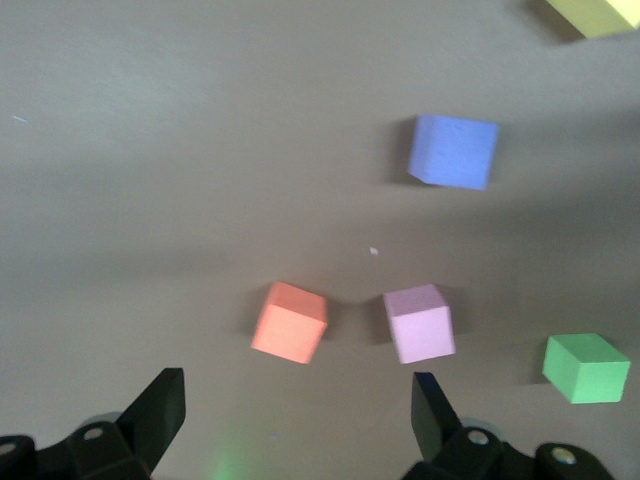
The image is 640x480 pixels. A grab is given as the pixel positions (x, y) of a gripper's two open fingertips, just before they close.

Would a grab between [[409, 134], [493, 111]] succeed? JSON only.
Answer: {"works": true}

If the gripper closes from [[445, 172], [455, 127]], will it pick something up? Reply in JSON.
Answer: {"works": false, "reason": "too_narrow"}

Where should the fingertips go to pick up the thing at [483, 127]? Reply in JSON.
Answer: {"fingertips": [[440, 191], [461, 106]]}

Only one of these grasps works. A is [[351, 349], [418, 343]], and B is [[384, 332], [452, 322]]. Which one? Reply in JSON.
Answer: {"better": "B", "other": "finger_hits_object"}

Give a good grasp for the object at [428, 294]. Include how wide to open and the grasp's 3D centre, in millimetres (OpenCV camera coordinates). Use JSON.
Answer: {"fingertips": [[383, 329], [451, 314]], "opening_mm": 81, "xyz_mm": [110, 91, 455]}

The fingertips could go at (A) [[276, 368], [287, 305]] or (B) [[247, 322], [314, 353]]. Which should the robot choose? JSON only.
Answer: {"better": "B", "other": "finger_hits_object"}

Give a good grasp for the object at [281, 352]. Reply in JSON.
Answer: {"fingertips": [[254, 309], [326, 329]]}

